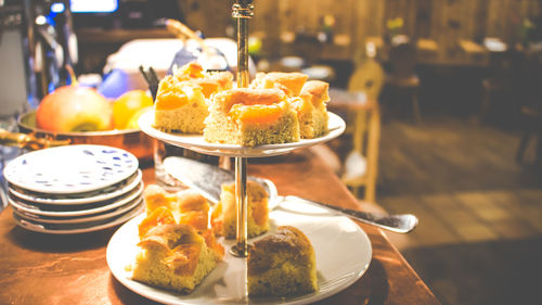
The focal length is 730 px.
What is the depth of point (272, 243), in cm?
64.3
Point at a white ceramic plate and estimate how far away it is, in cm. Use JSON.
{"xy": [230, 272], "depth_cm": 67.0}
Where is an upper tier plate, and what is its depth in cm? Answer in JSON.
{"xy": [235, 150], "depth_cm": 61.2}
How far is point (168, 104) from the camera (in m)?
0.66
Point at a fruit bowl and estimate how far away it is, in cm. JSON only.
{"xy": [94, 137], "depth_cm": 88.2}
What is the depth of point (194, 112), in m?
0.67
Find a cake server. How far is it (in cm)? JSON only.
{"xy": [220, 176], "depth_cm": 83.9}
